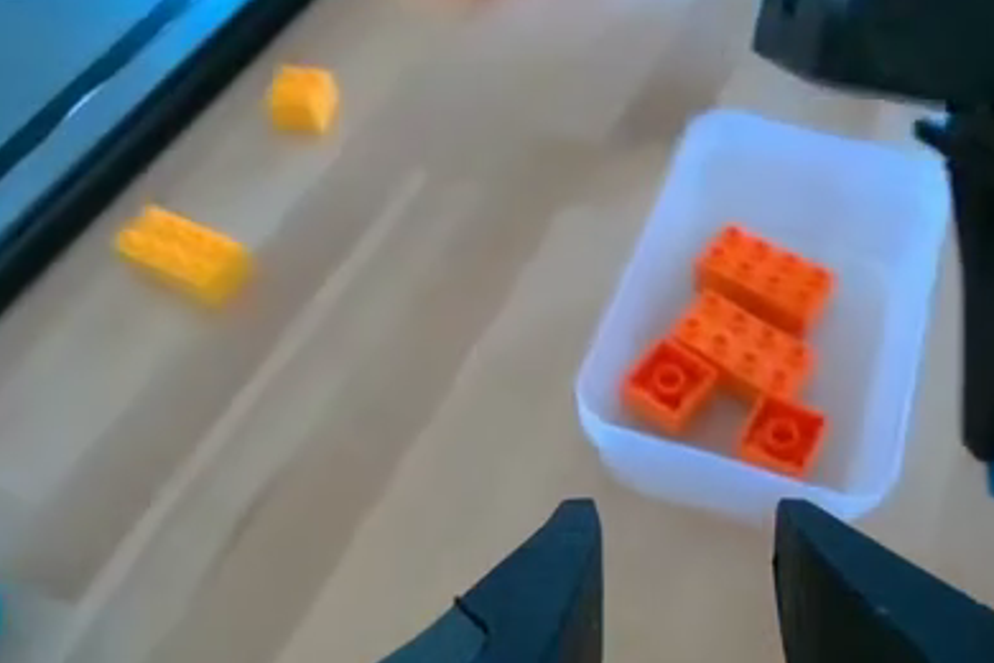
Q1. Would the fingertips stop short of the small yellow block at 200,258 with the gripper advancing 30 in?
A1. No.

Q2. Which direction in the image should the small yellow block at 200,258 move to be in line with the gripper? Say right or left.
A2. right

